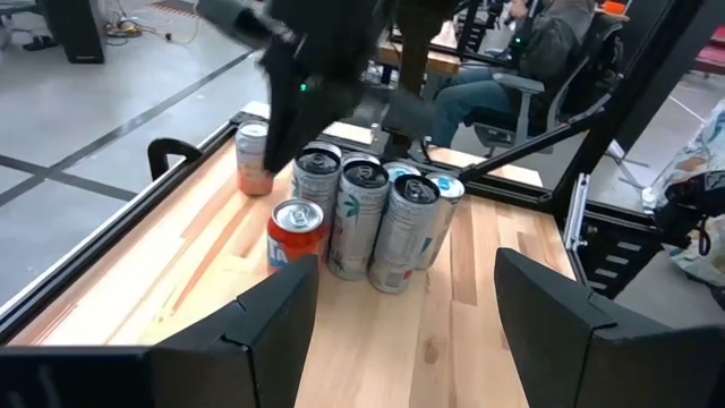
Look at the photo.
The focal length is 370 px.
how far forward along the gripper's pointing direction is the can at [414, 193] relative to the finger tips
300 mm
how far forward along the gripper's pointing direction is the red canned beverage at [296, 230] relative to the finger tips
253 mm
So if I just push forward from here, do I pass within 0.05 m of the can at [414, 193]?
no
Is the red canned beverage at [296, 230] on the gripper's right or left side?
left
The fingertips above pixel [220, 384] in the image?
yes
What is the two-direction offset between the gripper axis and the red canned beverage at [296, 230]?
82 mm left, 98 mm down
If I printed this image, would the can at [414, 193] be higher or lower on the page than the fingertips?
higher
